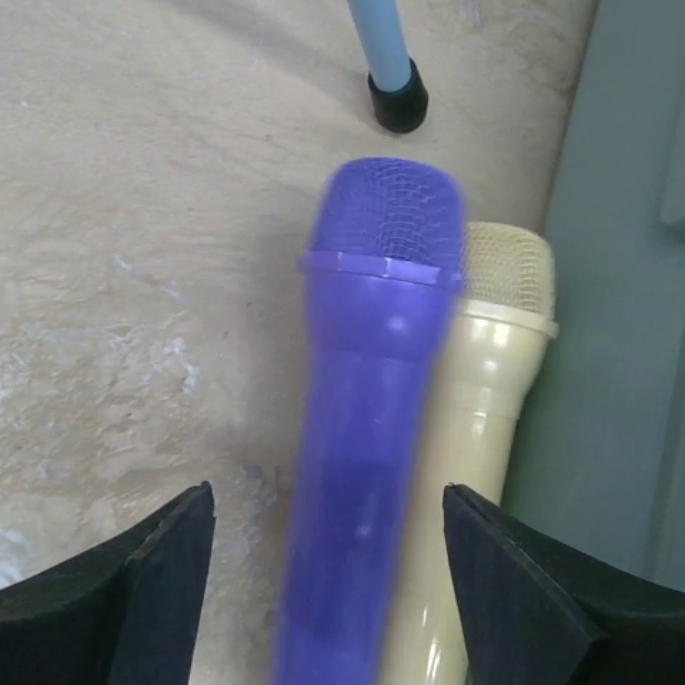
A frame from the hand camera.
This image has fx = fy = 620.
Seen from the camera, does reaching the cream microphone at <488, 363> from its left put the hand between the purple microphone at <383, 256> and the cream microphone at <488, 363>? yes
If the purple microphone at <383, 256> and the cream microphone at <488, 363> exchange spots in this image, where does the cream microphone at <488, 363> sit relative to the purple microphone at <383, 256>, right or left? left
